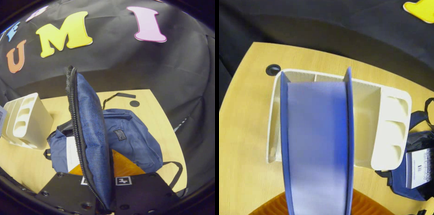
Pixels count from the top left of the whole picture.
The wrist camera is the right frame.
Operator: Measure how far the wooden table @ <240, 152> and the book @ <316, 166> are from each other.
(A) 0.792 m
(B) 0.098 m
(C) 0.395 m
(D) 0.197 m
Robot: C
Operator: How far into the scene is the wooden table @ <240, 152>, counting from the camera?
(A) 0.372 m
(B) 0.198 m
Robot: A
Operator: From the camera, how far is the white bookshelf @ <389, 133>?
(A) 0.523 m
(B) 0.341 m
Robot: B
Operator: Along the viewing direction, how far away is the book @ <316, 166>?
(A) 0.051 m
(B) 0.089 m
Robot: B
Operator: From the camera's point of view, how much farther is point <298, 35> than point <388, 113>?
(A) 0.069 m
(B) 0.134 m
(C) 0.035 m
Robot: B
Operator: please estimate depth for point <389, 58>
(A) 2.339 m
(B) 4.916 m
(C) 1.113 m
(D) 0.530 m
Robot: D
